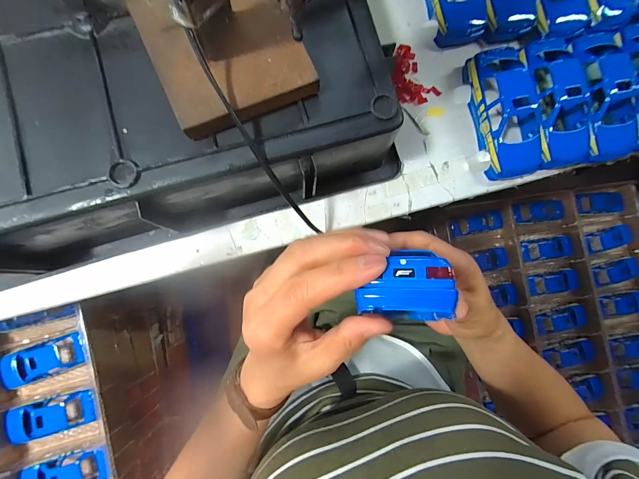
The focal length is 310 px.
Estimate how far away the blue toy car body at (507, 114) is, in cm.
31.0
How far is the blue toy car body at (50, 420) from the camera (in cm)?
42.4
